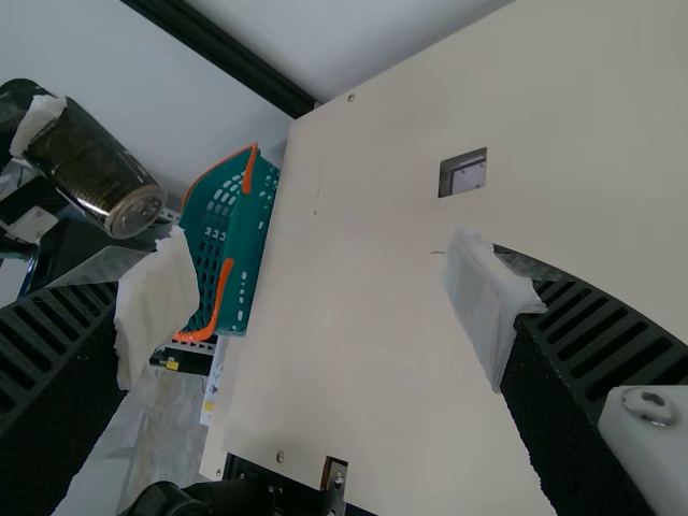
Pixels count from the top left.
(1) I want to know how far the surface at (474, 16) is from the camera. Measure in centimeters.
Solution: 59.0 cm
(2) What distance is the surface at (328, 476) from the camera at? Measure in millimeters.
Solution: 496 mm
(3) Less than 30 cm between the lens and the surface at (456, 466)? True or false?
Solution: False
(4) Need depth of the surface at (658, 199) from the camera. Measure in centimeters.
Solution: 33.7 cm
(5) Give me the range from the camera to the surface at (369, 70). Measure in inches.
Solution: 28.4 in
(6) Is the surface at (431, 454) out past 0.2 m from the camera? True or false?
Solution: True
